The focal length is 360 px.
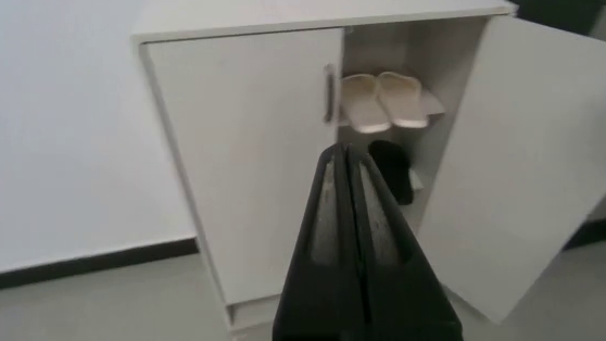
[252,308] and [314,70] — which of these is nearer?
[314,70]

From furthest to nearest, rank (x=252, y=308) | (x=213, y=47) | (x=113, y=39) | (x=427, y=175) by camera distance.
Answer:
(x=252, y=308) > (x=427, y=175) > (x=113, y=39) > (x=213, y=47)

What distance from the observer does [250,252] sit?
2.489ft

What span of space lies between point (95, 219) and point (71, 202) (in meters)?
0.084

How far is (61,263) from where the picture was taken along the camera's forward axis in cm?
106.9

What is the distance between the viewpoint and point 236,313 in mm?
1007

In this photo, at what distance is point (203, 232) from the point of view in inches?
26.62

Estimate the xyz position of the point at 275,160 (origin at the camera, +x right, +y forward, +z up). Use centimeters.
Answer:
(-4.8, 60.6, 1.7)

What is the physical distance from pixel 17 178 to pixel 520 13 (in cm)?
120.8

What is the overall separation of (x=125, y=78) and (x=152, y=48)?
1.265 ft

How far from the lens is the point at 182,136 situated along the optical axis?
52.7cm

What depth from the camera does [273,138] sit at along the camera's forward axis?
1.882ft

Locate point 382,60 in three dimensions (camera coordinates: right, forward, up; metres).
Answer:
(0.197, 0.868, 0.273)

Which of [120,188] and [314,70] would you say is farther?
[120,188]

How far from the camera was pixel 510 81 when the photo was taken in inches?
22.19

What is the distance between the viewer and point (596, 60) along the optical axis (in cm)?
46.4

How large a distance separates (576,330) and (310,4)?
1193 mm

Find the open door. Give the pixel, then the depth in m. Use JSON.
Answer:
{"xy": [534, 146], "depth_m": 0.581}
